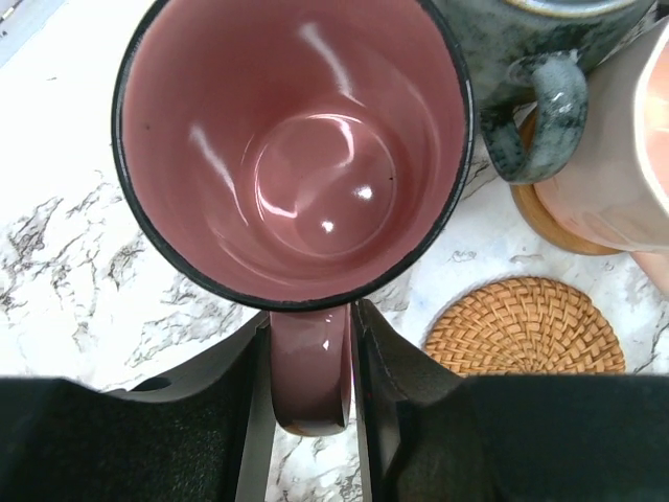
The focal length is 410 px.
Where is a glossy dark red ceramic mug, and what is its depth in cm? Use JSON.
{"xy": [294, 135], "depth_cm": 13.3}
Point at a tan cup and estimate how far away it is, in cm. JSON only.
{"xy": [609, 198], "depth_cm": 14.3}
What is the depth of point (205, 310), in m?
0.225
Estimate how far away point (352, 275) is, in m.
0.105
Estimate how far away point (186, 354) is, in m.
0.227
